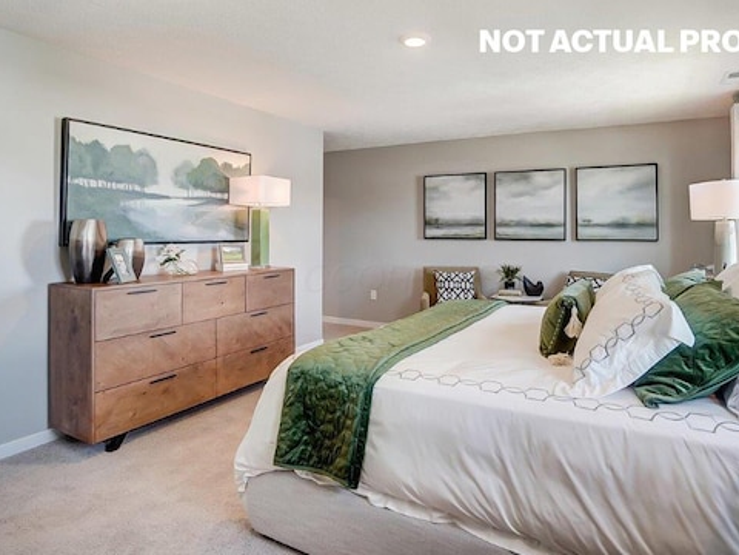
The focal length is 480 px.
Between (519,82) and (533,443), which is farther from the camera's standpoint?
(519,82)

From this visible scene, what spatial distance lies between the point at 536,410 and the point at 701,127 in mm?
4334

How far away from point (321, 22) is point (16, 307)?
2312 millimetres

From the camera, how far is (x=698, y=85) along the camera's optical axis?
11.0ft

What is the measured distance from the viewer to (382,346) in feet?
6.56

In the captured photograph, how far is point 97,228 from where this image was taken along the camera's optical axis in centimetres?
294

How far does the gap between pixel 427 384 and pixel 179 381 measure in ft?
6.85

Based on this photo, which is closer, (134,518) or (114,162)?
(134,518)

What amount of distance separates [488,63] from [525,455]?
258 centimetres

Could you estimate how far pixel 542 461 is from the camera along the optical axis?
132 cm

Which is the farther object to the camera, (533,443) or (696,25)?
(696,25)

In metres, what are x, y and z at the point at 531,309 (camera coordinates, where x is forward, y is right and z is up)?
(3.12, 1.09, -0.21)

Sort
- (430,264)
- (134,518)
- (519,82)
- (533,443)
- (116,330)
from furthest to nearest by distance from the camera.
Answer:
(430,264) > (519,82) > (116,330) > (134,518) > (533,443)

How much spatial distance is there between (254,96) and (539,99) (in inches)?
90.5

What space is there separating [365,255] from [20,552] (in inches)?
183

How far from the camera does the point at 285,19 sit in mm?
2499

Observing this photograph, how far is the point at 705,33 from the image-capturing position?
2520mm

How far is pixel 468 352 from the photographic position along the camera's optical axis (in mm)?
2003

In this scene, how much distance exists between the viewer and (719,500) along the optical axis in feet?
3.64

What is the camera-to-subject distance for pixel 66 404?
2.83 m

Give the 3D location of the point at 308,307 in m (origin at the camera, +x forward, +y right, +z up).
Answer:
(5.09, -0.63, -0.32)

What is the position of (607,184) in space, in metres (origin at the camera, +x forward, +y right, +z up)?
(4.67, 2.41, 0.94)

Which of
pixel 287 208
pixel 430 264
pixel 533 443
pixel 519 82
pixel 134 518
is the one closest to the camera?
pixel 533 443
